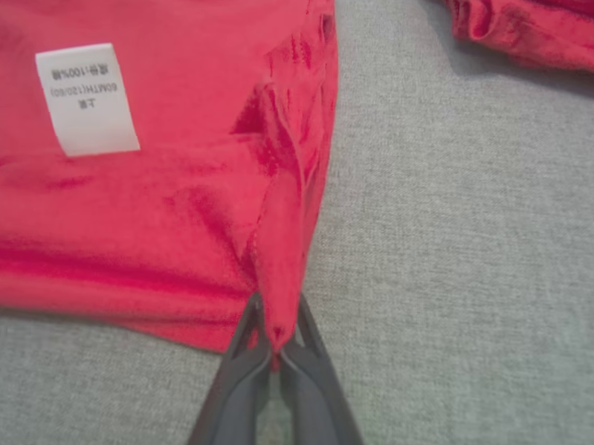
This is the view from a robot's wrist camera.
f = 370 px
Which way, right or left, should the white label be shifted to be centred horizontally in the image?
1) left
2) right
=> 2
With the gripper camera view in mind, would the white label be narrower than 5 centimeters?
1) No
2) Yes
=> 2
